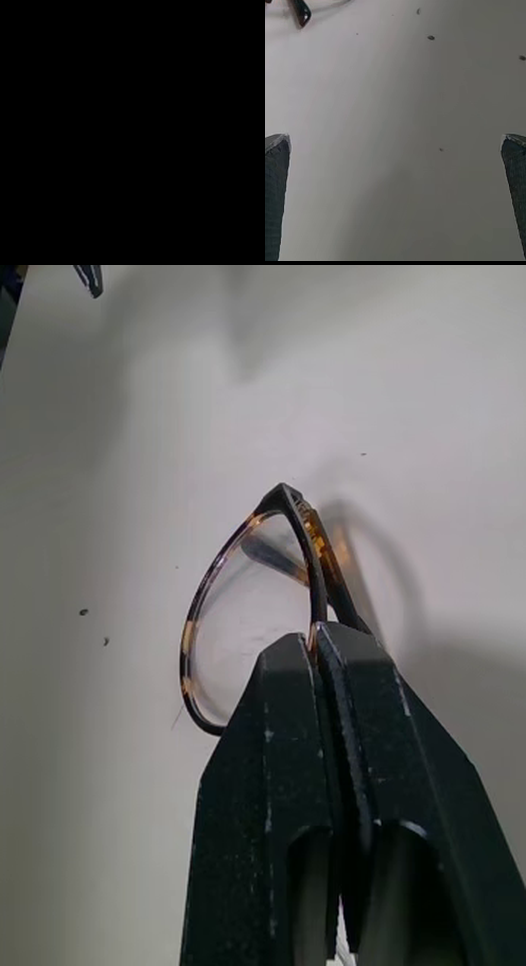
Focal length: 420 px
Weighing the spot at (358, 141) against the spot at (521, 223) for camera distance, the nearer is the spot at (521, 223).
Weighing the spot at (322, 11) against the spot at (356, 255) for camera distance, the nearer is the spot at (356, 255).
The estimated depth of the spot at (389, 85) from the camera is 16.0 cm.
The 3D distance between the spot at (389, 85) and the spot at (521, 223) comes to 8.0 cm.
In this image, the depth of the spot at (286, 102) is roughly 15.4 cm.
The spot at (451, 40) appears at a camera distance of 17.1 cm.
